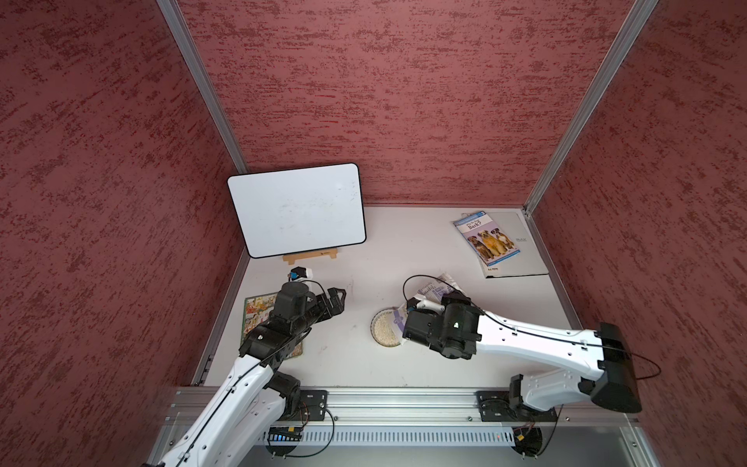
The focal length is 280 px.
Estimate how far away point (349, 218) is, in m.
0.981
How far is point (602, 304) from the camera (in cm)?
86.0
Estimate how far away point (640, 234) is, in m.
0.739
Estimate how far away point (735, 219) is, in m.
0.540
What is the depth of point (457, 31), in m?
0.760
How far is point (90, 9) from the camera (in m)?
0.539
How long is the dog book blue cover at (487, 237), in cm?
22.1
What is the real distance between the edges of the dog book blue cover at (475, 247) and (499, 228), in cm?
13.0
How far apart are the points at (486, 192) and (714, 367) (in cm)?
81.4
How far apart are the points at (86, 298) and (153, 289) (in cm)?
15.6
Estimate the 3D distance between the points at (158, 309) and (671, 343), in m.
1.235
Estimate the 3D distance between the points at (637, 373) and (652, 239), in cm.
35.6
